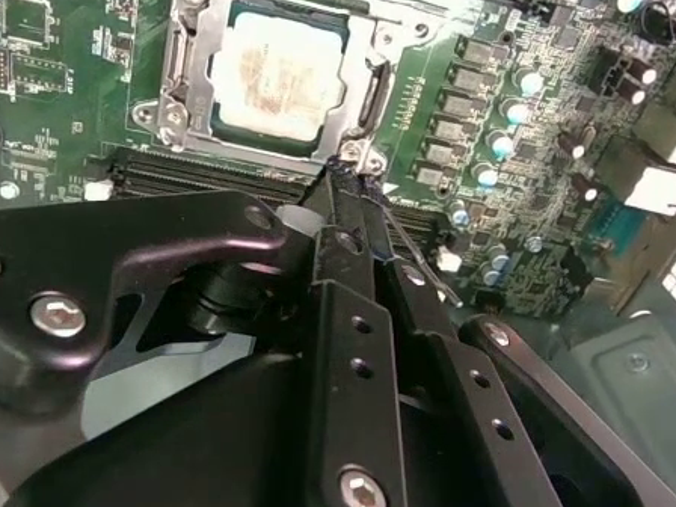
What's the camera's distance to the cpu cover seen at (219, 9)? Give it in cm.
The cpu cover seen at (219, 9) sits about 20.1 centimetres away.

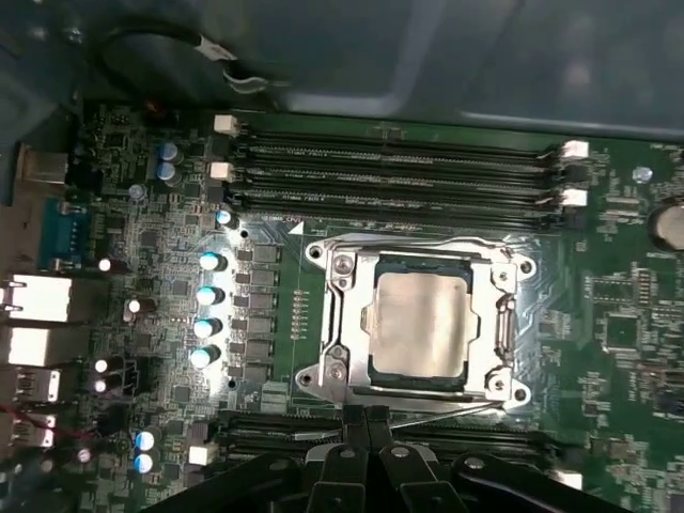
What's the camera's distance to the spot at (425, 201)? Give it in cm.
The spot at (425, 201) sits about 18.9 centimetres away.

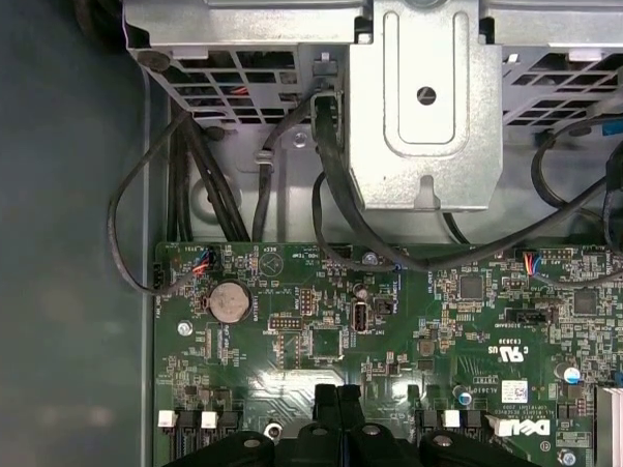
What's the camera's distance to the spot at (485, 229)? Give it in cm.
The spot at (485, 229) sits about 22.1 centimetres away.

